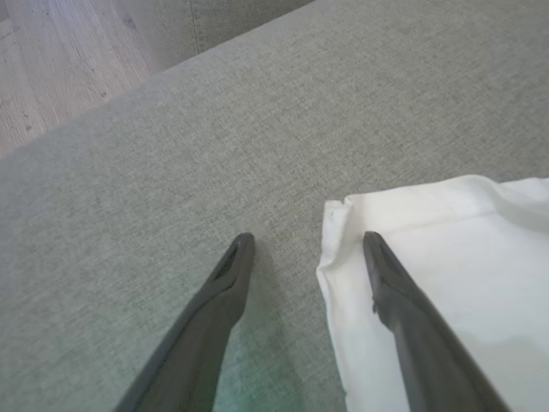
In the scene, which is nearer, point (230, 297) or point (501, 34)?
point (230, 297)

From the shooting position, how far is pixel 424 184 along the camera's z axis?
0.365 feet

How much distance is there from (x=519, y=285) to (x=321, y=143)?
96 millimetres

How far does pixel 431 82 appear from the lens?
12.8cm

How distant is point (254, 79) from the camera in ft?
0.478

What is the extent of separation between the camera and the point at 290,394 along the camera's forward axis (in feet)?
0.304

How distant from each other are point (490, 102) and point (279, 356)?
0.145 m

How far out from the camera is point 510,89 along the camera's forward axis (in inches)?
4.78

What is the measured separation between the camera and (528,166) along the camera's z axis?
108 millimetres

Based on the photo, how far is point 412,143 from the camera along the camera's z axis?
118 millimetres

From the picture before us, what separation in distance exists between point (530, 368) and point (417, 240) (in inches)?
2.22

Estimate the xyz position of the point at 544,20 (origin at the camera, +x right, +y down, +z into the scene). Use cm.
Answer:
(14.9, -10.5, 13.5)

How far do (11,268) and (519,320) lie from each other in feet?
0.666

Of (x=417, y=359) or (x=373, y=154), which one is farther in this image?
(x=373, y=154)

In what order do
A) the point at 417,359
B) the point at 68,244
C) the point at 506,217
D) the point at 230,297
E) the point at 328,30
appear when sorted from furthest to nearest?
the point at 328,30
the point at 68,244
the point at 506,217
the point at 230,297
the point at 417,359

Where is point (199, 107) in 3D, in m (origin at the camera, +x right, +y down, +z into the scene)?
(-0.036, -0.048, 0.144)

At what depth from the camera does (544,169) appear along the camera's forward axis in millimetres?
106

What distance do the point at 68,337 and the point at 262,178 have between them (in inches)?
3.82

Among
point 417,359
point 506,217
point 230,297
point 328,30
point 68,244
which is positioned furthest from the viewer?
point 328,30

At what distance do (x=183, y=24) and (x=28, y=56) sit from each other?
61.9 cm

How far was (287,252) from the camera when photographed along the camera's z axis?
109mm

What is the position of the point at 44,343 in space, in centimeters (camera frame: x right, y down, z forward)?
(-8.9, 5.3, 11.1)

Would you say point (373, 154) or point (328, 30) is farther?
point (328, 30)
